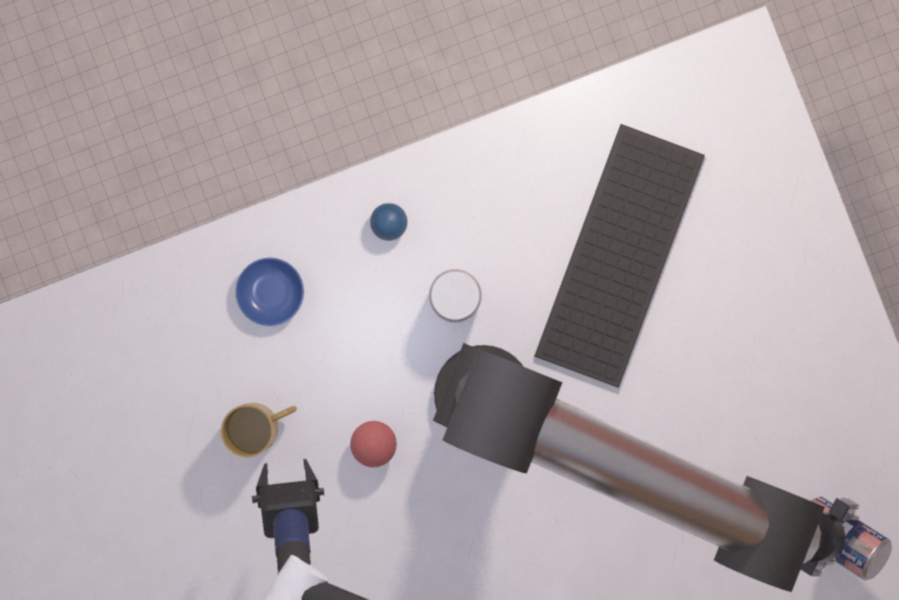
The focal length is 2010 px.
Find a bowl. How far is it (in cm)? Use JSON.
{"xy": [270, 292], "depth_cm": 289.6}
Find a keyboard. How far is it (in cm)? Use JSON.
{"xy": [619, 255], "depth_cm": 288.7}
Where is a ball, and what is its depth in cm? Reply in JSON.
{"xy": [373, 443], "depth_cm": 282.9}
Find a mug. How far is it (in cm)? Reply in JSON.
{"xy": [251, 428], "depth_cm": 289.3}
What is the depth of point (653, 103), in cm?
290.5
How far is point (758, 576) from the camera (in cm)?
251.3
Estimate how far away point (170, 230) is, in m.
3.841
